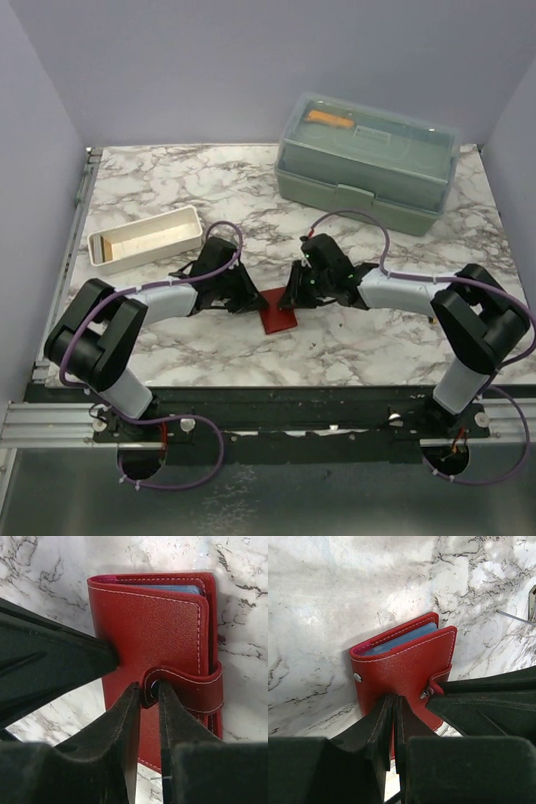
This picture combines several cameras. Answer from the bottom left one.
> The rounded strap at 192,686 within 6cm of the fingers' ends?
Yes
